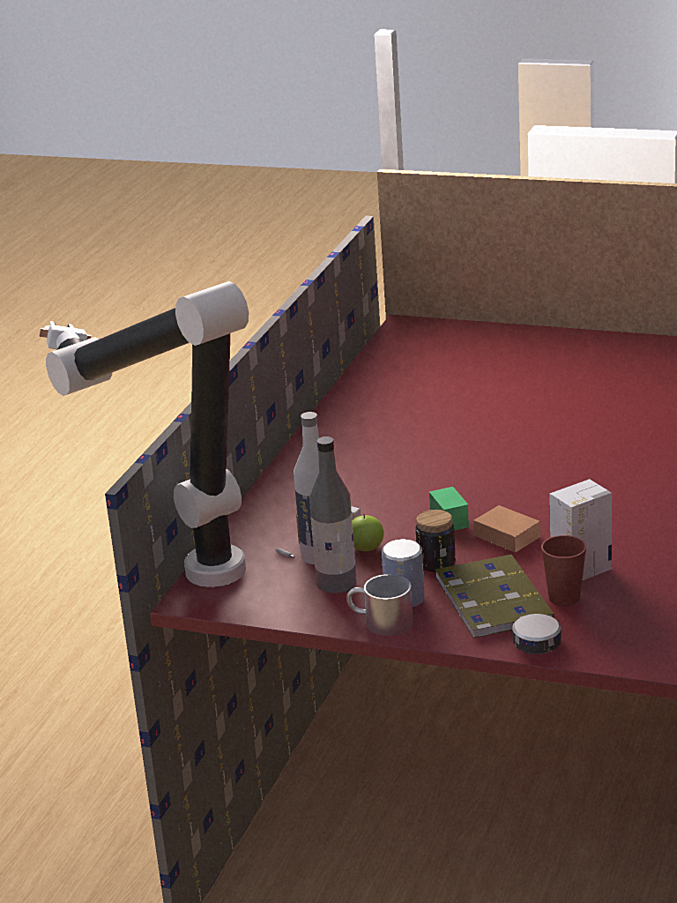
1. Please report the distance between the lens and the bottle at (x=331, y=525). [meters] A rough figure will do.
3.3 m
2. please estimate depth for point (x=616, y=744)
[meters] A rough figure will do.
4.2 m
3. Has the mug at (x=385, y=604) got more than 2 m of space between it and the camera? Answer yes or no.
Yes
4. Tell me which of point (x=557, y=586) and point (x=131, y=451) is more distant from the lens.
Point (x=131, y=451)
